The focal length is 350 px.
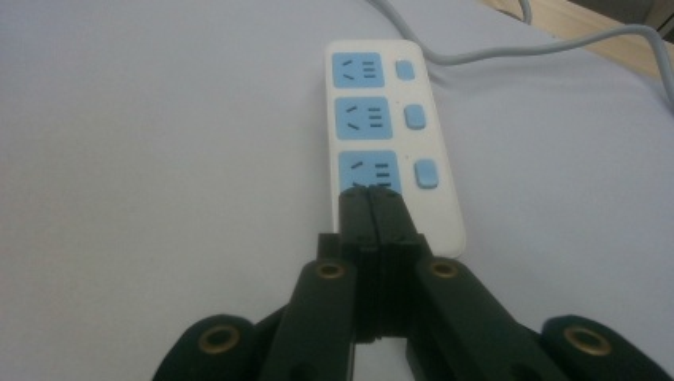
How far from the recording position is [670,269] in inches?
8.36

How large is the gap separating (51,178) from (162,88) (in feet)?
0.315

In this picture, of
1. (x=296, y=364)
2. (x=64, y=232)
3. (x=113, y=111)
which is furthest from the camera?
(x=113, y=111)

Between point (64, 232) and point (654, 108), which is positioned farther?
point (654, 108)

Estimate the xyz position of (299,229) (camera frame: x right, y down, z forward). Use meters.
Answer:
(-0.023, 0.024, 0.213)

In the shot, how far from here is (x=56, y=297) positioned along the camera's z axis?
0.189 m

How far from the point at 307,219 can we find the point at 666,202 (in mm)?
244

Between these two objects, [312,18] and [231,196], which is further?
[312,18]

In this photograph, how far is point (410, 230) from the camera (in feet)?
0.289

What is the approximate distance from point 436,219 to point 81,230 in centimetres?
20.9

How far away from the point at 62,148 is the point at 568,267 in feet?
1.106

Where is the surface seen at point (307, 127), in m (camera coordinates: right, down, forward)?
(-0.021, -0.045, 0.249)

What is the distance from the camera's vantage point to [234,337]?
0.058m

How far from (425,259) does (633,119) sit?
0.964 feet

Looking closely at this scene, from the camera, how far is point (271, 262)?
20.2cm

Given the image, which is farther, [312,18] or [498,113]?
[312,18]

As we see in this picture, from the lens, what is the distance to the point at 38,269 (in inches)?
7.70

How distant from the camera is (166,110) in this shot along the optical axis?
0.251 metres

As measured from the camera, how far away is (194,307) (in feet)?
0.621

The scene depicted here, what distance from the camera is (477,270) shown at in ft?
0.675

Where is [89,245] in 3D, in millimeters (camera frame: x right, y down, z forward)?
(-146, 33, 203)

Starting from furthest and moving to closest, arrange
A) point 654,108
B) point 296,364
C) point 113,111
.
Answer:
point 654,108, point 113,111, point 296,364

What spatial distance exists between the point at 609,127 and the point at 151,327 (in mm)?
341
